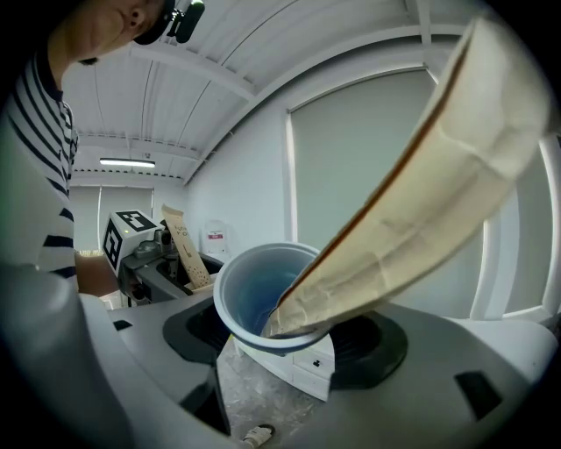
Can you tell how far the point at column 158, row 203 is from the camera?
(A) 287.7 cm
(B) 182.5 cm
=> (A) 287.7 cm
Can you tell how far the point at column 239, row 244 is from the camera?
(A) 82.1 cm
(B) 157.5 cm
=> (B) 157.5 cm
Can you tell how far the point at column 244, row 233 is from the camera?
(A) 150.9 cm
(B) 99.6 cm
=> (A) 150.9 cm
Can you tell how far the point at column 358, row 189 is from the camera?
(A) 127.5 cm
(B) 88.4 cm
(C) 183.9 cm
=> (B) 88.4 cm
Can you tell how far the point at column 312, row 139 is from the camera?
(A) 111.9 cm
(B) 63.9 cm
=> (A) 111.9 cm
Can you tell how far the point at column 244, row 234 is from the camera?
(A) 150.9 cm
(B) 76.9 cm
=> (A) 150.9 cm
